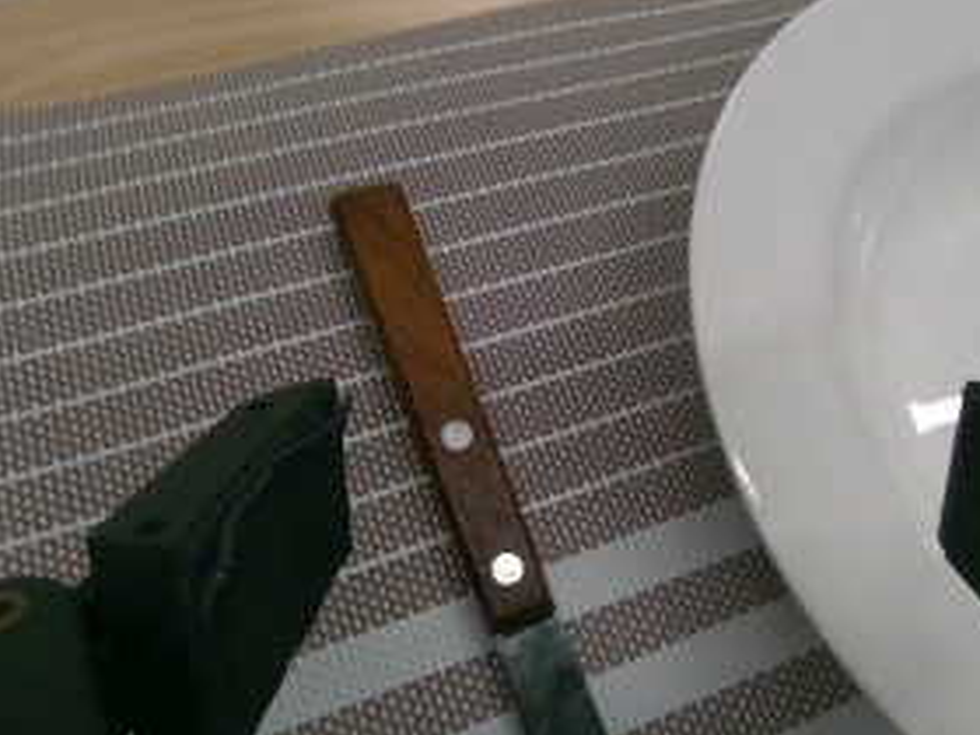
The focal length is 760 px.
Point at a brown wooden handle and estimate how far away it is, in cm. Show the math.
Location: (372, 218)
Edge pixels: (363, 190), (529, 621)
Size in pixels = sqrt((529 - 363)^2 + (621 - 190)^2) = 462 px
Real size ≈ 9.8 cm
Distance = focal length * real size / size in pixels = 760 * 9.8 / 462 = 16.1 cm
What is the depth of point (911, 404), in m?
0.166
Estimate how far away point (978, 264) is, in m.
0.182
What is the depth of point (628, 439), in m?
0.164
